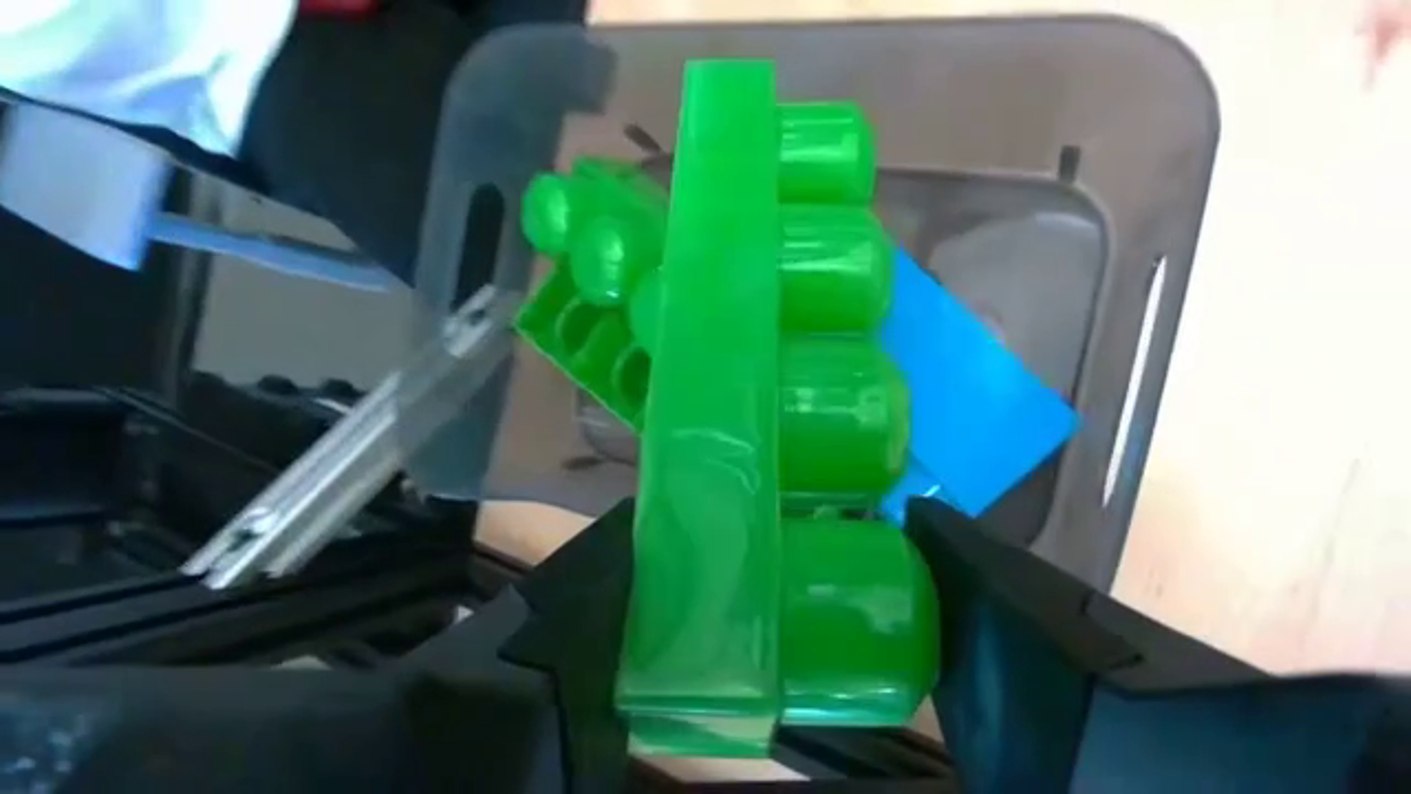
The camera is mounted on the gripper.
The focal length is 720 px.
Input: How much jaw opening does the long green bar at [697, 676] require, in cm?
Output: 1.9 centimetres
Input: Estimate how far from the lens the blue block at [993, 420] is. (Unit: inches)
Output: 7.4 inches
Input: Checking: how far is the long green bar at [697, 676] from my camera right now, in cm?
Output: 8.3 centimetres
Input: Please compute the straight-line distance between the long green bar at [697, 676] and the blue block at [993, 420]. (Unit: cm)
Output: 13.2 centimetres
